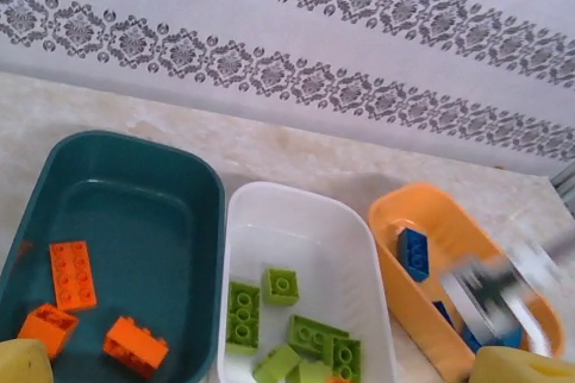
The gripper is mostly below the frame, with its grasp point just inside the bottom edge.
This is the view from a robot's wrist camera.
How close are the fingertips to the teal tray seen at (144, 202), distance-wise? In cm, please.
My estimate: 42.0 centimetres.

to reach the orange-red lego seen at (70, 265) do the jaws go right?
No

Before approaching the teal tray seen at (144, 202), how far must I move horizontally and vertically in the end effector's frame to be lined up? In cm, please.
It's 12.3 centimetres left and 15.2 centimetres down in the gripper's frame.

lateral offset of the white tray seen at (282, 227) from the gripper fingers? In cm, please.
From here, 2.5 centimetres right.

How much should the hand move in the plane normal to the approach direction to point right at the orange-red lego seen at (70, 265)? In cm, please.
Move 16.8 centimetres left and 16.5 centimetres down.

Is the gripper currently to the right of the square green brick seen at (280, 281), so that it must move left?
No

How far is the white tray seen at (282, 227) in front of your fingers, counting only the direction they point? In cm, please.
39.2 centimetres.

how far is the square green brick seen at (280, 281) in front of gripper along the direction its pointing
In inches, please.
Close to 12.6 inches.

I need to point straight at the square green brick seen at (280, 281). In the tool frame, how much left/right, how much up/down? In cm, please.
It's 2.0 centimetres right and 21.5 centimetres down.

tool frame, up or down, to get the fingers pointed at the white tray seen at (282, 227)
Shift down.

